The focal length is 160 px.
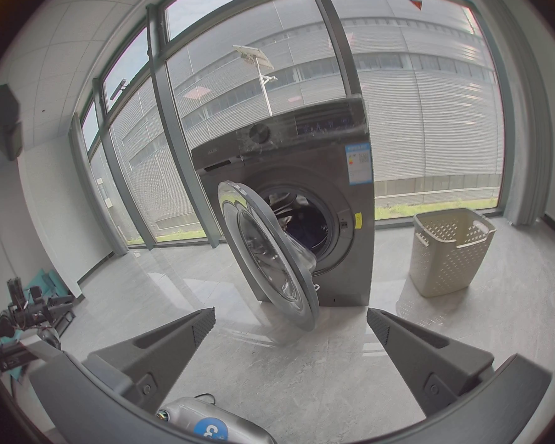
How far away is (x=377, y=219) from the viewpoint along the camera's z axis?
1187mm

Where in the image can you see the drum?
(302, 222)

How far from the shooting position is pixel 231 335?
709 millimetres

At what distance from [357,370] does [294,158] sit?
30.34 inches

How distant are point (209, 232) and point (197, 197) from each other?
36.9cm

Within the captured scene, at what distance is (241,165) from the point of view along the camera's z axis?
0.505 meters

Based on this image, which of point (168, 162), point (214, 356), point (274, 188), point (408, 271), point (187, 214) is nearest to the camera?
point (274, 188)

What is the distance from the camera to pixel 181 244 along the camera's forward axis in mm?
1978

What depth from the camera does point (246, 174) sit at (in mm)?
517

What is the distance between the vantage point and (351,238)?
0.514 meters

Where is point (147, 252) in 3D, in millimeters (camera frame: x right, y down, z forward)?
(-2013, 457, 2130)

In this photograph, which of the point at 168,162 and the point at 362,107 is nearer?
the point at 362,107

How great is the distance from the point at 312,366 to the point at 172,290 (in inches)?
47.73

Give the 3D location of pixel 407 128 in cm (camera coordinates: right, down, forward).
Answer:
(85.3, -63.8, 81.0)

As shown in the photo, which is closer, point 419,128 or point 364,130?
point 364,130

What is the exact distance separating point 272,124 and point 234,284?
996 millimetres

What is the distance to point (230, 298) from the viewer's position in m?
0.960

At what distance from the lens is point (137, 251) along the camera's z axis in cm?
234.5
